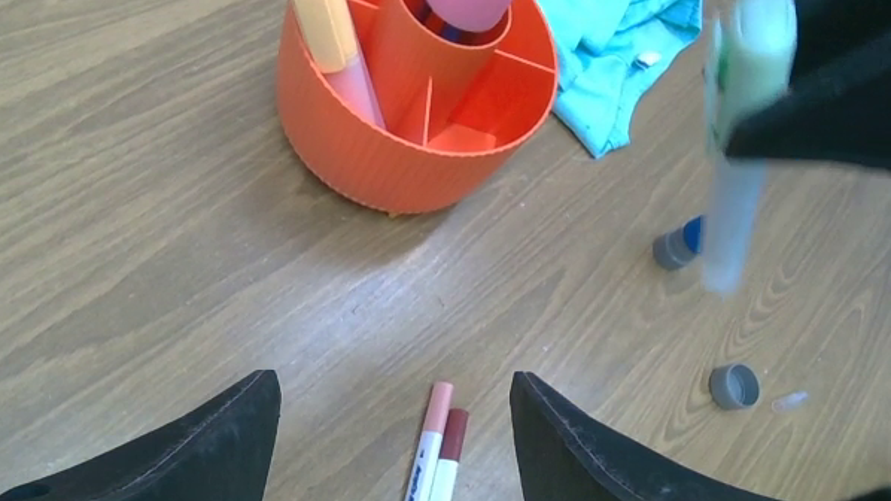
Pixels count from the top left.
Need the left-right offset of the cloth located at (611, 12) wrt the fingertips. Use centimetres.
I'd say 16.3 centimetres to the right.

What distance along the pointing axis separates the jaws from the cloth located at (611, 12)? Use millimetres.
404 millimetres forward.

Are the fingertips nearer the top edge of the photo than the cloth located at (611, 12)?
No.

